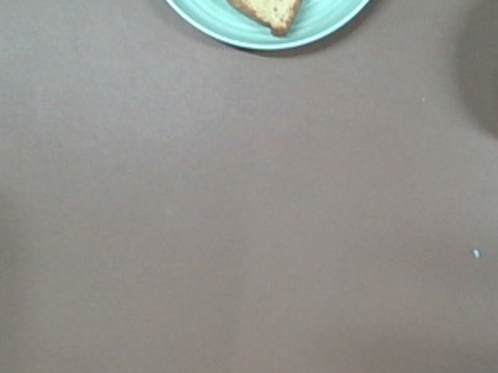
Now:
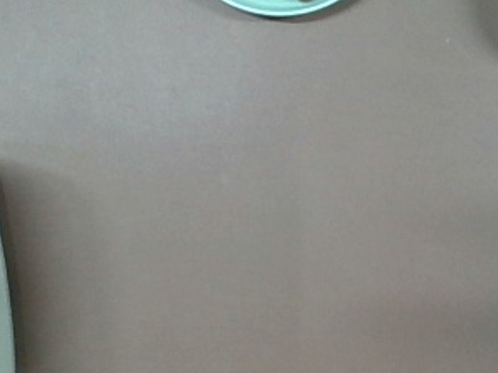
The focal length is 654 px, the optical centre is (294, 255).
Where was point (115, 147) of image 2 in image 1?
[54, 160]
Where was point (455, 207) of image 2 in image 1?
[408, 275]
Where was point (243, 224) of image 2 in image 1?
[181, 261]
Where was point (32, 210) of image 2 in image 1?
out of view
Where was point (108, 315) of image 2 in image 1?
[22, 338]
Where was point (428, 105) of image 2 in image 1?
[394, 163]
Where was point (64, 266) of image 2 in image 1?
out of view
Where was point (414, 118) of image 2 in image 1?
[378, 175]
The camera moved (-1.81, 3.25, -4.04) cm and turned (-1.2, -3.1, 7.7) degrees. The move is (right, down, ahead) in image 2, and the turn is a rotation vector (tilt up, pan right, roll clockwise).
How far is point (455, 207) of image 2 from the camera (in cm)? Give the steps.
Same point in image 1: (408, 275)
Lens distortion: small
Without the rotation = (408, 275) rotated by (1.2, 3.1, -7.7) degrees = (445, 243)
Parallax in y = 243 - 207 = 36 px
Pixels from centre = 243 - 255 = -12 px
Depth = (focal length × move down - pixels from centre × move ahead) / parallax = (654 × 3.25 - (-12) × (-4.04)) / 36 = (2125.5 - 48.48) / 36 = 2077.02 / 36 = 57.7 cm
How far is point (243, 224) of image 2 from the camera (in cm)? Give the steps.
Same point in image 1: (181, 261)
Lens distortion: small
Without the rotation = (181, 261) rotated by (1.2, 3.1, -7.7) degrees = (218, 260)
Parallax in y = 260 - 224 = 36 px
Pixels from centre = 260 - 255 = 5 px
Depth = (focal length × move down - pixels from centre × move ahead) / parallax = (654 × 3.25 - 5 × (-4.04)) / 36 = (2125.5 - (-20.2)) / 36 = 2145.7 / 36 = 59.6 cm
